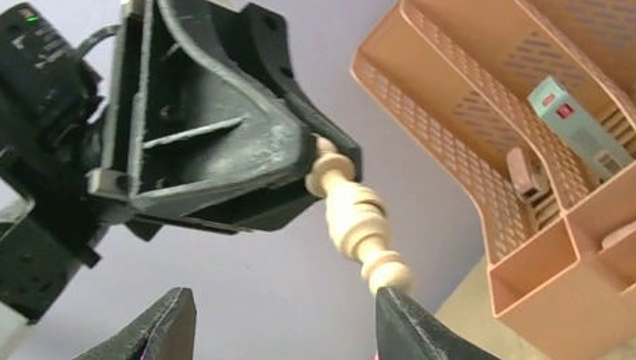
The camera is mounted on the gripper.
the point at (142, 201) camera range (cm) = 22
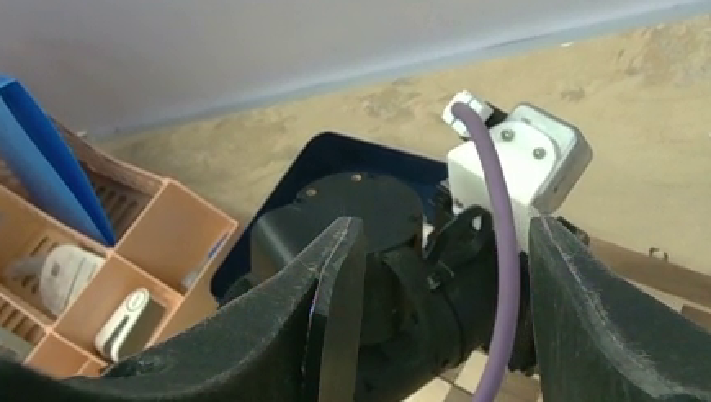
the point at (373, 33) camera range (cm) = 75
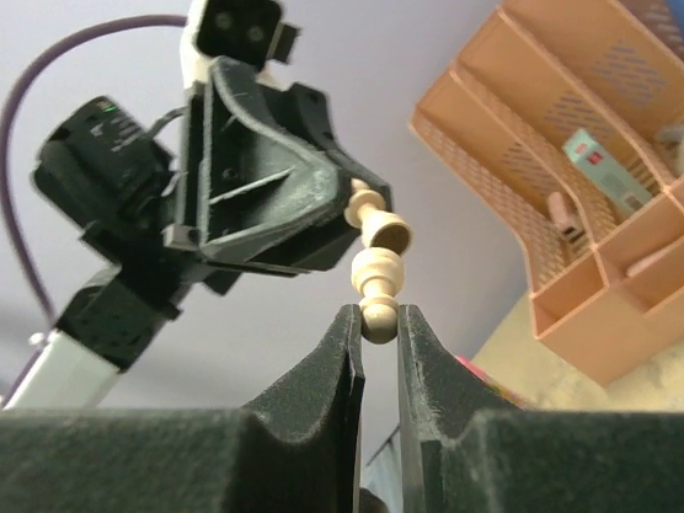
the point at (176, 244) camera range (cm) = 25
